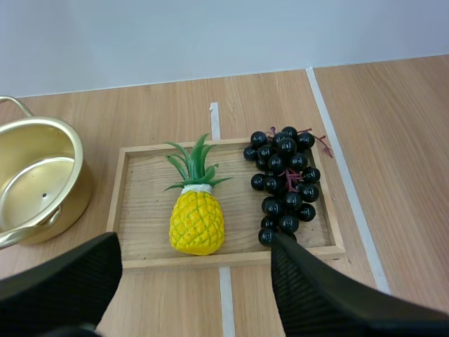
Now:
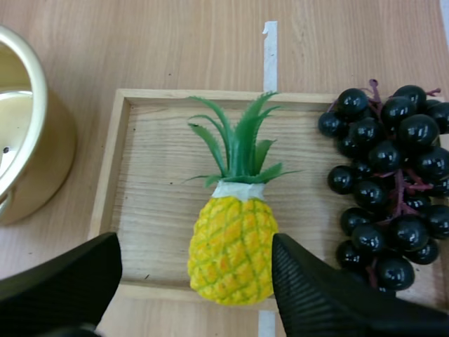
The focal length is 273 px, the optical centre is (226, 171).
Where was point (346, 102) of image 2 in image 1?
[255, 139]
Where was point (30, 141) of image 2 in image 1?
[74, 174]
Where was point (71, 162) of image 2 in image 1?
[90, 196]
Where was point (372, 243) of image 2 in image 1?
[275, 210]
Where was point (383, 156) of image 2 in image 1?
[274, 162]
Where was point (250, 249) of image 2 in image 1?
[202, 214]
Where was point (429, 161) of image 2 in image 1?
[295, 161]
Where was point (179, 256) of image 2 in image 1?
[165, 243]
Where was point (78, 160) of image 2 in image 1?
[94, 195]
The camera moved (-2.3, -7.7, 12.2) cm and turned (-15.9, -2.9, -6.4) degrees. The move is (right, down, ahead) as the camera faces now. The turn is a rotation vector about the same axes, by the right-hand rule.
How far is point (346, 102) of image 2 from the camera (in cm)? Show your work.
In image 1: (255, 139)
Lens distortion: small
Corrected for the turn = (255, 139) rotated by (15.9, 2.9, 6.4) degrees = (280, 62)
Parallax in x = 280 - 346 = -66 px
Pixels from centre = 280 - 226 = 54 px
Depth = (focal length * move right - pixels from centre * move ahead) / parallax = (273 * (-2.3) - 54 * 12.2) / (-66) = (-627.9 - 658.8) / (-66) = -1286.7 / (-66) = 19.5 cm
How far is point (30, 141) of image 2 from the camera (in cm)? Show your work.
In image 1: (74, 174)
Lens distortion: small
Corrected for the turn = (74, 174) rotated by (15.9, 2.9, 6.4) degrees = (90, 81)
Parallax in x = 90 - 30 = 60 px
Pixels from centre = 90 - 226 = -136 px
Depth = (focal length * move right - pixels from centre * move ahead) / parallax = (273 * (-2.3) - (-136) * 12.2) / 60 = (-627.9 - (-1659.2)) / 60 = 1031.3 / 60 = 17.2 cm
